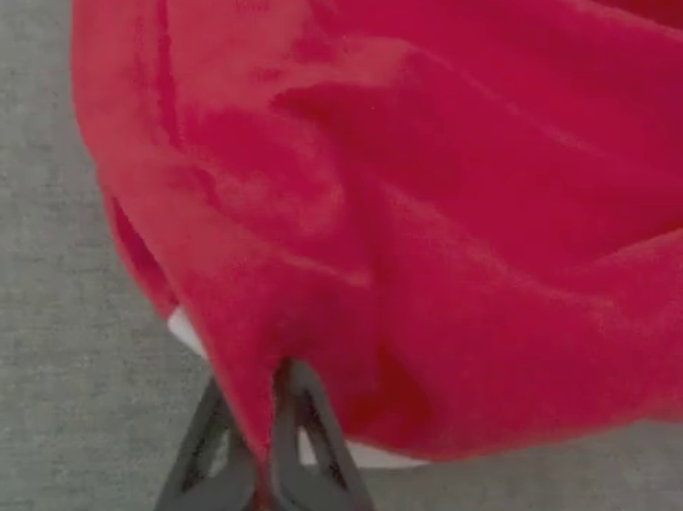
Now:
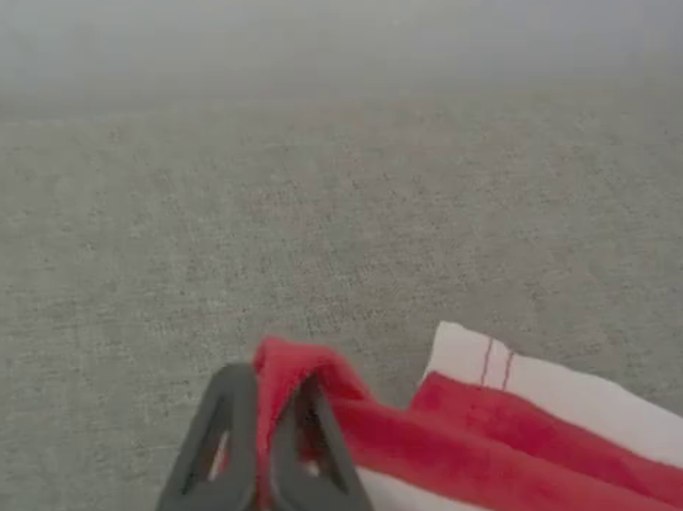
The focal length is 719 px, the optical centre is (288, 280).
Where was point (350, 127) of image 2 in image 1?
out of view
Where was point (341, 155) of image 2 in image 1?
out of view
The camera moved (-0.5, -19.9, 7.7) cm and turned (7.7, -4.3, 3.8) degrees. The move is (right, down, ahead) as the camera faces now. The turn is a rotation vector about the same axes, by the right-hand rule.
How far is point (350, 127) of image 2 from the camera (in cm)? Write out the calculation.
In image 1: out of view, so can't triangulate
Estimated depth ≈ 23.7 cm
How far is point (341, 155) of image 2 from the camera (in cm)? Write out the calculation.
In image 1: out of view, so can't triangulate
Estimated depth ≈ 22.8 cm
